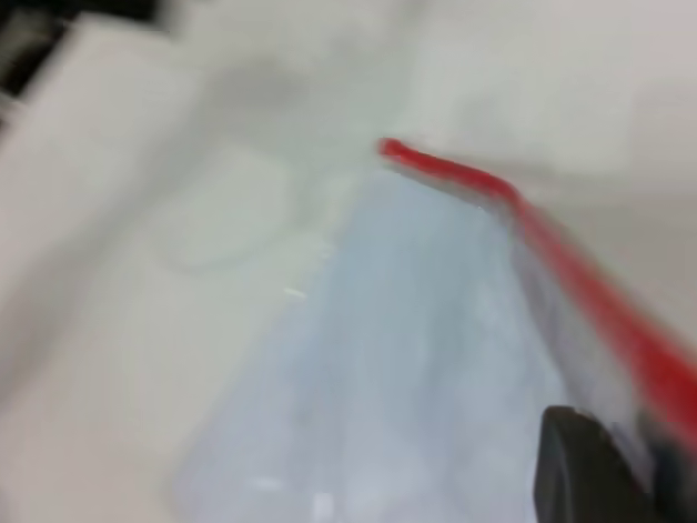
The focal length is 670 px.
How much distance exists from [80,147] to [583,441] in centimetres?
57.8

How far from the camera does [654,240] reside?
0.864 ft

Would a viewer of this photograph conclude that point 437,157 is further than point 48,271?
No

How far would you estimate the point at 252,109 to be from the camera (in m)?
0.47

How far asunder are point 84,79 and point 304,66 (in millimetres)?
296

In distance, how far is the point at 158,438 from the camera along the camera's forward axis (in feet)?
1.30

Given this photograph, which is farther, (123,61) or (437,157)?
(123,61)

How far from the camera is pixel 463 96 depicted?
0.35 metres

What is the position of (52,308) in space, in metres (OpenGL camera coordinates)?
(-0.230, -0.036, -0.526)

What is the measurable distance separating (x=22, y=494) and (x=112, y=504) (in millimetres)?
100

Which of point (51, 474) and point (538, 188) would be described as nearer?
point (538, 188)

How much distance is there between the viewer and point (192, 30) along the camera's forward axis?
0.55m

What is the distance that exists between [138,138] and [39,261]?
135mm

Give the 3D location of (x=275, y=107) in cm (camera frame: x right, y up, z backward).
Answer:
(-4.8, 10.3, -45.1)

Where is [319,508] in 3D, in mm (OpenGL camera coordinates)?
(-13, -109, -298)

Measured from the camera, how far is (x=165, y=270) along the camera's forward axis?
0.46 meters

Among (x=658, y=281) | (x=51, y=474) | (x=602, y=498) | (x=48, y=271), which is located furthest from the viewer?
(x=48, y=271)

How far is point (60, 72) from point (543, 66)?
52.9 cm

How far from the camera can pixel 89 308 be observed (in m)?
0.49

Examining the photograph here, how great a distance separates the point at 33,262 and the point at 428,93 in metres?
0.38

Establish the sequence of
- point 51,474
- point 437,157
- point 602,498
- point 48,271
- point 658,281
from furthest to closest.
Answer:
point 48,271, point 51,474, point 437,157, point 658,281, point 602,498

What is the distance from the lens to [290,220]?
1.311 ft

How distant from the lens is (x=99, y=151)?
1.892 feet
